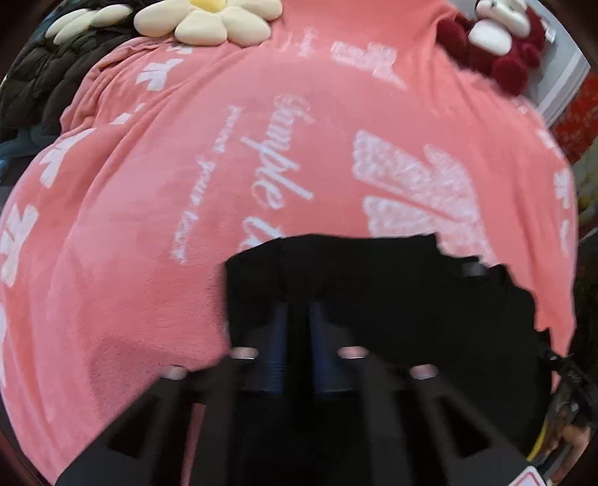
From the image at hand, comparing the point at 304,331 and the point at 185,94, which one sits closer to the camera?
the point at 304,331

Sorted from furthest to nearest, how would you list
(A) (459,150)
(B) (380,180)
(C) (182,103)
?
(A) (459,150)
(C) (182,103)
(B) (380,180)

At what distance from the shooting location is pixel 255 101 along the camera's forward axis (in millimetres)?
234

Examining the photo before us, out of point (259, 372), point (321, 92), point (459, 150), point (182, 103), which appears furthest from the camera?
point (459, 150)

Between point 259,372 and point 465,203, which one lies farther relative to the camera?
point 465,203

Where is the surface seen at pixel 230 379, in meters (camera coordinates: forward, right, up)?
(0.066, -0.024, -0.044)

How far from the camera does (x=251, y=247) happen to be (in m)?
0.144

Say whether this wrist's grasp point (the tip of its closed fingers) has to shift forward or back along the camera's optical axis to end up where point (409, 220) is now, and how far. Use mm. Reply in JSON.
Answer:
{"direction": "forward", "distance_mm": 51}

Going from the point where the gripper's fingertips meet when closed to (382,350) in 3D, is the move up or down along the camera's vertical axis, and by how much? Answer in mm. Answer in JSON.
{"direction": "down", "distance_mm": 27}

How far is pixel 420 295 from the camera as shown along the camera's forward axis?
0.480 feet

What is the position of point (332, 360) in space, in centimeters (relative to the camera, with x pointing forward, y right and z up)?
(7.9, 1.2, -4.2)

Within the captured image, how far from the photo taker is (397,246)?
0.161 meters

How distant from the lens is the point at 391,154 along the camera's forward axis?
0.731 feet

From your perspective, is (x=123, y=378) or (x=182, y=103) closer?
(x=123, y=378)

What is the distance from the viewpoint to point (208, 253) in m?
0.138

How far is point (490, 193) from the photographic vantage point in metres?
0.304

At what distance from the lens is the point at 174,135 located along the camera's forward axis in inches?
7.67

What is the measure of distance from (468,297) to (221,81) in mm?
418

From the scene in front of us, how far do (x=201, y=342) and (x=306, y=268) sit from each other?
3.01 inches

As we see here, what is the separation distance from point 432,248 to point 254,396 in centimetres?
16.8

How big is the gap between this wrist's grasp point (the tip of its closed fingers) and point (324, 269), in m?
0.029

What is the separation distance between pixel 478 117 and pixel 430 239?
0.608 m

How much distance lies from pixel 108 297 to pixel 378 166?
0.255 metres

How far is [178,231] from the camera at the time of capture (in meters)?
0.143

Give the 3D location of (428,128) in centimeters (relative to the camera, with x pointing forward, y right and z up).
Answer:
(31.4, 22.3, 21.0)

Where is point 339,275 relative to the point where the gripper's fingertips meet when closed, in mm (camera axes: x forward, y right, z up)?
(12, 25, 19)

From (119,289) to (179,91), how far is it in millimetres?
298
